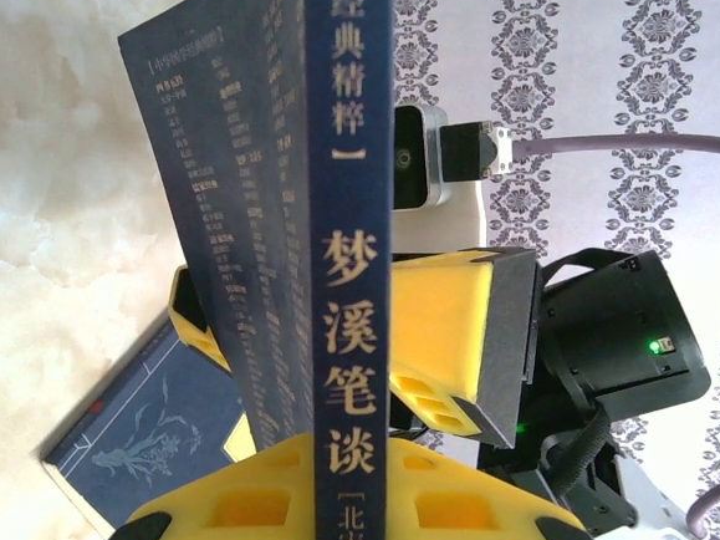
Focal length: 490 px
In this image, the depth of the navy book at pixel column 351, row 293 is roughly 5.3 cm.
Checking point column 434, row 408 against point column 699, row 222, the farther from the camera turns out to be point column 699, row 222.
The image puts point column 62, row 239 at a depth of 23.0 cm.
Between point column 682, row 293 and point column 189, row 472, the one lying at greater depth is point column 682, row 293.
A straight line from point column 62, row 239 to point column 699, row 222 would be 61.8 cm long.
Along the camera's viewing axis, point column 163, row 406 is 28.0 cm out.
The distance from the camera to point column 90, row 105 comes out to 24.3 cm.
